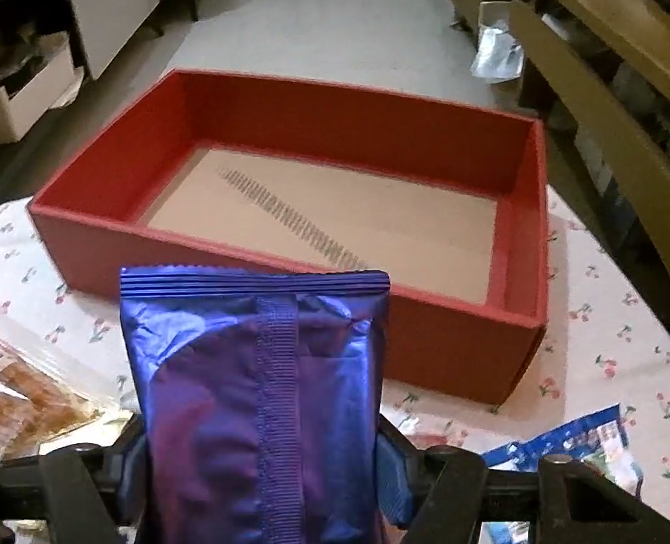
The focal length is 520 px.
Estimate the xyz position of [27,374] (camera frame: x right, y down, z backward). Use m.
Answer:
(-0.105, 0.035, -0.158)

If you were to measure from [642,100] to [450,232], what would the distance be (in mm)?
264

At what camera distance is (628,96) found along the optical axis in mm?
434

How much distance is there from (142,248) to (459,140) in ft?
0.76

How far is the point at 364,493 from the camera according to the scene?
0.376 ft

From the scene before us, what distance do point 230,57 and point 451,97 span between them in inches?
22.42

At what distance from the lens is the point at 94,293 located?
0.995ft

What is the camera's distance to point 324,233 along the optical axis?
34.5 centimetres

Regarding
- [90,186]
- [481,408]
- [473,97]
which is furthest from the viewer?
[473,97]

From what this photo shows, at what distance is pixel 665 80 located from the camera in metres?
0.32

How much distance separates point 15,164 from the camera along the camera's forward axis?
709mm

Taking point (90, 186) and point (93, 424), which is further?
point (90, 186)

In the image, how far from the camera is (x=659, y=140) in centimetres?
41.3

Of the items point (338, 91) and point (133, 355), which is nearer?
point (133, 355)

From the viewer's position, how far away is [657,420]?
0.25m

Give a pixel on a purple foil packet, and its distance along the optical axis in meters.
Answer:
[259,425], 0.115 meters

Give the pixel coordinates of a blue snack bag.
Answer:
(580, 446)

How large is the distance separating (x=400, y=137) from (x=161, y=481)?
316mm

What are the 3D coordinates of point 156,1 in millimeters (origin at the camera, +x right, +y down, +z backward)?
(-493, -804, -1339)
